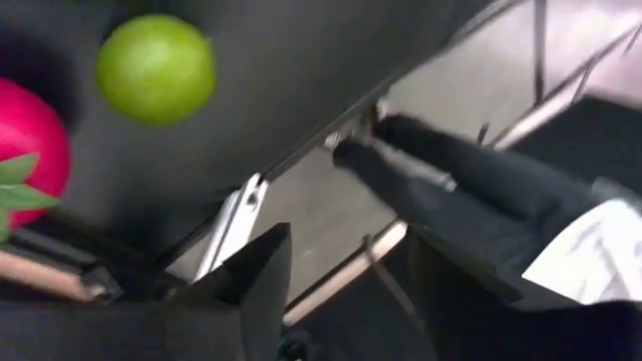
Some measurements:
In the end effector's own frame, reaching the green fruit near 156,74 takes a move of 82 mm to the left, 52 mm up and 49 mm forward.
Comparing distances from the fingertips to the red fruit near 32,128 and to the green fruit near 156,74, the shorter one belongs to the green fruit.
